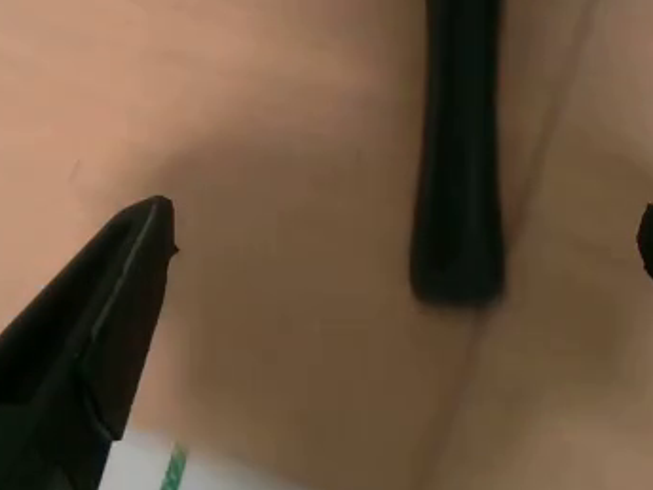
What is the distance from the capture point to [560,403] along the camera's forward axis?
0.478 ft

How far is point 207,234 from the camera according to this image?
0.151m

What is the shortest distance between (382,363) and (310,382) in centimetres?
1.7

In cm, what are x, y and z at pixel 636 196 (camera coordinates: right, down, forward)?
(7.9, -1.2, 15.3)

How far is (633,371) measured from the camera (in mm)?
147

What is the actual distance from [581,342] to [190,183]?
0.102 m

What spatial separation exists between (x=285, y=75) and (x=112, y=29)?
0.044 metres

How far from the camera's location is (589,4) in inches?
6.31

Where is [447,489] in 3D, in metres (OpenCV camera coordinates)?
(0.028, 0.057, 0.143)

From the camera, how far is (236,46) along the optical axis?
0.512 feet

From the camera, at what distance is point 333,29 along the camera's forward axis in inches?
6.16

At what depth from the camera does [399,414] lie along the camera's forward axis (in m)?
0.145

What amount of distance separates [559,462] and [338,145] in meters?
0.093

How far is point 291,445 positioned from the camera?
0.144m

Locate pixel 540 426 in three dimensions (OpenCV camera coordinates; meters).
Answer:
(0.051, 0.043, 0.145)

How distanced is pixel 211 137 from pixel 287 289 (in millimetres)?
42

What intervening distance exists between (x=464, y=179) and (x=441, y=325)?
0.036 meters

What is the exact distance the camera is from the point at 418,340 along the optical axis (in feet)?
0.484
